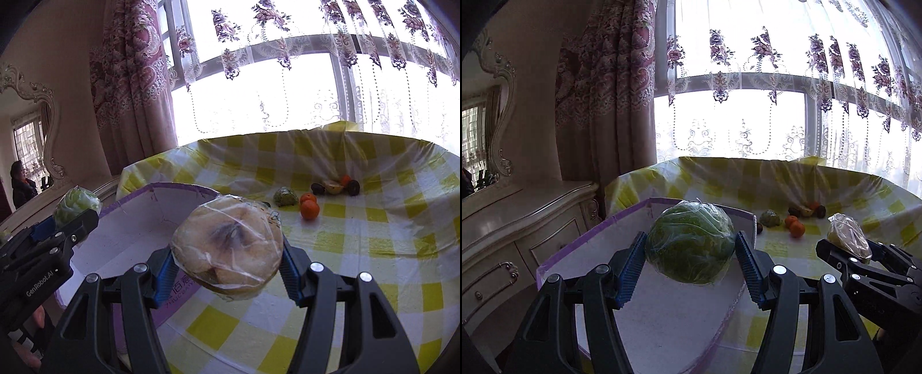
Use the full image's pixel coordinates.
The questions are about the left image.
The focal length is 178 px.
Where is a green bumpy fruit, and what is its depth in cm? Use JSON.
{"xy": [284, 197], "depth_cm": 43.0}
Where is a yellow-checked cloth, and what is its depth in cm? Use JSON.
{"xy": [359, 244], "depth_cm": 25.5}
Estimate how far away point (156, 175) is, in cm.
47.2
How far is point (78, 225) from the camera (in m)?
0.100
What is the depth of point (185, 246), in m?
0.091
